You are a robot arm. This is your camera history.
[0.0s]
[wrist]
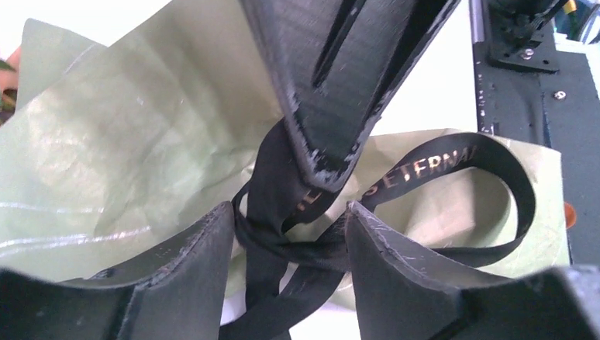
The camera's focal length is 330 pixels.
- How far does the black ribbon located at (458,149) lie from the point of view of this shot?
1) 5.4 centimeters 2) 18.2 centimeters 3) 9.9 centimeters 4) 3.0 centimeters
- 2)
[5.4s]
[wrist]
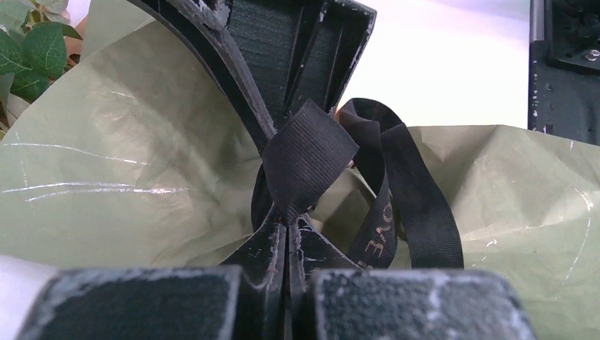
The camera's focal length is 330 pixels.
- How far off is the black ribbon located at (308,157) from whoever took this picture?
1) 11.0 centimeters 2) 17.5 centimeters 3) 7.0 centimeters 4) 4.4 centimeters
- 1)
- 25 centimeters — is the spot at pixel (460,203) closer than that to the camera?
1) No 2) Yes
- 2)
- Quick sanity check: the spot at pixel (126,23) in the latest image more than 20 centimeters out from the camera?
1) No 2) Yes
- 2)
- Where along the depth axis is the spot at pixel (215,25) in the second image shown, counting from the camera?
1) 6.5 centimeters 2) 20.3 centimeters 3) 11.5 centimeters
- 3)
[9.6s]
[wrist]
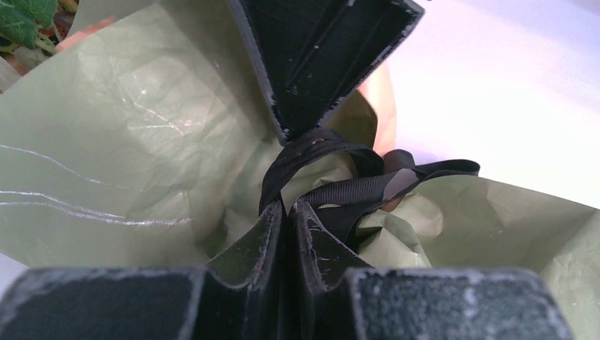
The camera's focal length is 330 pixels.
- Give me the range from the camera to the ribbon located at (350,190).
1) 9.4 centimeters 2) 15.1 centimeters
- 2)
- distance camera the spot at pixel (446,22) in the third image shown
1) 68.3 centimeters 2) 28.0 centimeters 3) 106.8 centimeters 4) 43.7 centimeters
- 2)
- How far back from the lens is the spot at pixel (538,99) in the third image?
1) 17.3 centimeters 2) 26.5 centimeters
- 2)
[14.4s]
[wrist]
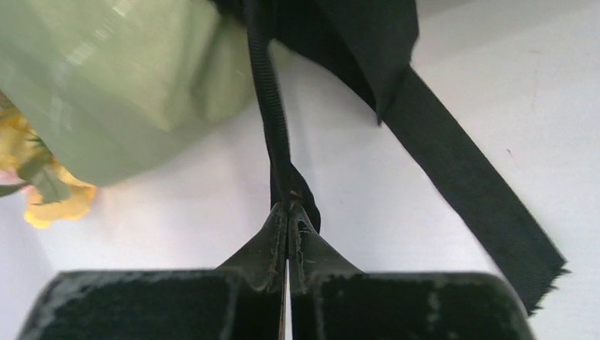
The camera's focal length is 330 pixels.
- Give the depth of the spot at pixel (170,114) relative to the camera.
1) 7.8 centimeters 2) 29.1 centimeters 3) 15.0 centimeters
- 3)
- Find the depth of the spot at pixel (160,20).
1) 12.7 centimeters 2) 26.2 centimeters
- 1)
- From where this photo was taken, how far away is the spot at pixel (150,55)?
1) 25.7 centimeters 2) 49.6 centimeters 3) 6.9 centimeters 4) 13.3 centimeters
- 4)
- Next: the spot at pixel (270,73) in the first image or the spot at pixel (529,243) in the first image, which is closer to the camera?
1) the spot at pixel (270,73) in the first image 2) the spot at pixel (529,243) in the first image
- 1)
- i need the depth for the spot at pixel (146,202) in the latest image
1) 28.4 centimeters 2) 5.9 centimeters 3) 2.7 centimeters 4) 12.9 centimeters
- 1)
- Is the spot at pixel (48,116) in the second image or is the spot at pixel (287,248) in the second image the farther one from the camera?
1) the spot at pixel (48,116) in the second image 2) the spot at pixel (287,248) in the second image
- 1)
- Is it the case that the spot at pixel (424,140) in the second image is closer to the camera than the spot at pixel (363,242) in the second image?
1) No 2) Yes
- 1)
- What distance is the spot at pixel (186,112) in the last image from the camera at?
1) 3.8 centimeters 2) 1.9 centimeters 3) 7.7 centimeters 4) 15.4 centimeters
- 4)
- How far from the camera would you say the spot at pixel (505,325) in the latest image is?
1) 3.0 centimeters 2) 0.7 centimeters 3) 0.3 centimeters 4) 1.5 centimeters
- 1)
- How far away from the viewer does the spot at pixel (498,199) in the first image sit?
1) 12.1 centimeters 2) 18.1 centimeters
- 2)
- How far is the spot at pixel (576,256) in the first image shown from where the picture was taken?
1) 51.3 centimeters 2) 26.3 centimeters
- 2)
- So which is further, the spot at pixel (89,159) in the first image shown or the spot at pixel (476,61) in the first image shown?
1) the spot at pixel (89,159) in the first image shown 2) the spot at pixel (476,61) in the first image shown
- 2)
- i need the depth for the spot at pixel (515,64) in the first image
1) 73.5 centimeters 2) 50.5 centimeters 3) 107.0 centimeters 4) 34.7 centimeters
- 4)
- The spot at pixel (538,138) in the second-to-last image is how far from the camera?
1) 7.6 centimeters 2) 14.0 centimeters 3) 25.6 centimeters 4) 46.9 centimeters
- 3)
